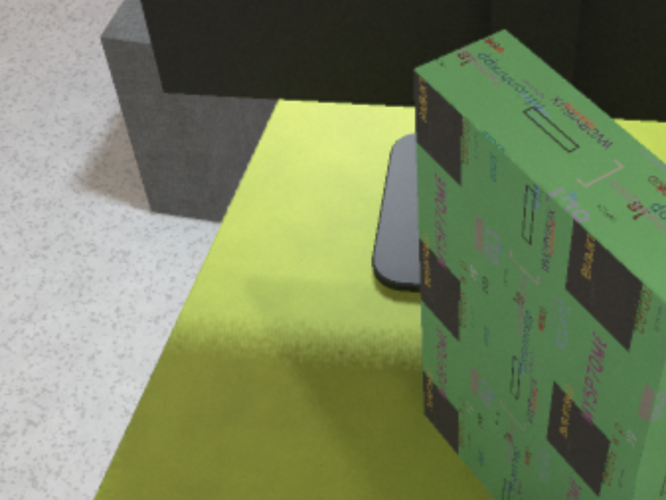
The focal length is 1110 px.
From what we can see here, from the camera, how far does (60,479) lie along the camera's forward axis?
5.855 ft

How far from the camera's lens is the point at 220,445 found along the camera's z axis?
749 mm

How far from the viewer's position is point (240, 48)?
78.6 cm

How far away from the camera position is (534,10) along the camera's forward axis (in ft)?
2.267

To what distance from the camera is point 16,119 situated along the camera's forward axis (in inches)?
93.78

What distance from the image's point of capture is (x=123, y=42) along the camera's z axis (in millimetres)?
1867

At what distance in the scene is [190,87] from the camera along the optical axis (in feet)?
2.691

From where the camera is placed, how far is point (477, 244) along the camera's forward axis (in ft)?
1.831

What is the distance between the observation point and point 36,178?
225.7 centimetres
